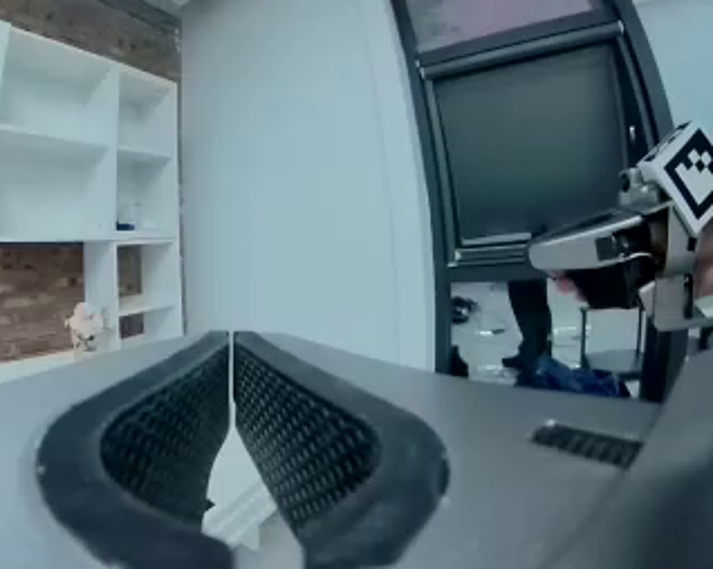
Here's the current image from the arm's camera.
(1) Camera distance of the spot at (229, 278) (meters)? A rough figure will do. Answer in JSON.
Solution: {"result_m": 1.5}
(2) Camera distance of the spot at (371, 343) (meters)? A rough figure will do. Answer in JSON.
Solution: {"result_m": 1.3}
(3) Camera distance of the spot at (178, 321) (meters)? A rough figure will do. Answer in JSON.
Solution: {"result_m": 1.2}
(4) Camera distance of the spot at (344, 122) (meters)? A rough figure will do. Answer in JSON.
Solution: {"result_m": 1.2}
